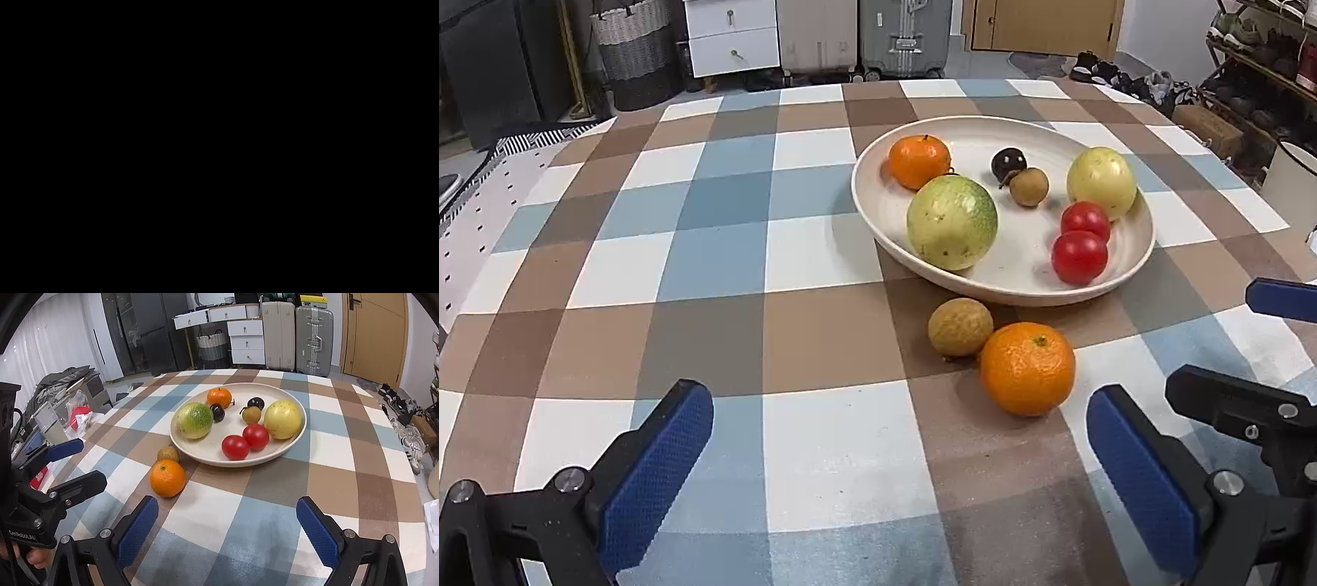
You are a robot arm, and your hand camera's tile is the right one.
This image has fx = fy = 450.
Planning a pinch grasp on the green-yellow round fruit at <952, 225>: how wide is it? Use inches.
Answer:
Around 2 in.
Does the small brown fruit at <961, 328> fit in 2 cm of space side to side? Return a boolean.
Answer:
False
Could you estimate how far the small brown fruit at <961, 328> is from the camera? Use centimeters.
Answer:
Around 23 cm.
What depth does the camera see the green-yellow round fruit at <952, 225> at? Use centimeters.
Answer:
Around 26 cm.
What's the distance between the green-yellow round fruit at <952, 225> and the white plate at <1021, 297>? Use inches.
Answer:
Around 2 in.
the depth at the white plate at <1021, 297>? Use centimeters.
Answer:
Around 24 cm.
